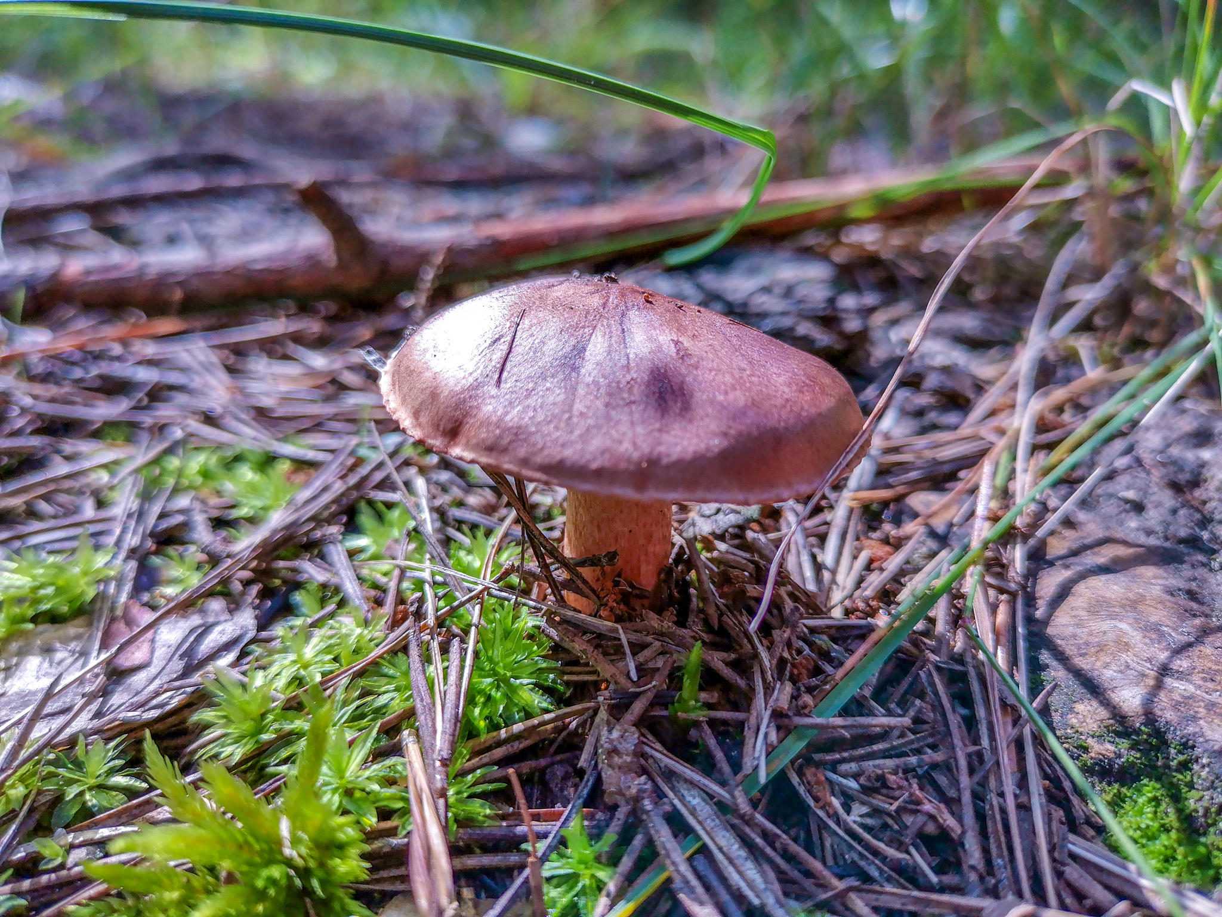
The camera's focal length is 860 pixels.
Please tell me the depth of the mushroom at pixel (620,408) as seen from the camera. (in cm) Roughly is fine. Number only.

11

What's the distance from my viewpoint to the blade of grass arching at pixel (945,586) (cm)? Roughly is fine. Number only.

12

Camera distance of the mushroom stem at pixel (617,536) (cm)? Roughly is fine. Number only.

13

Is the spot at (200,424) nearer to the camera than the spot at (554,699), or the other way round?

spot at (554,699)

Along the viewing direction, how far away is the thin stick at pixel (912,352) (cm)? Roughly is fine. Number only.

13

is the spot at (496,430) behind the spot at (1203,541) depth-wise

no

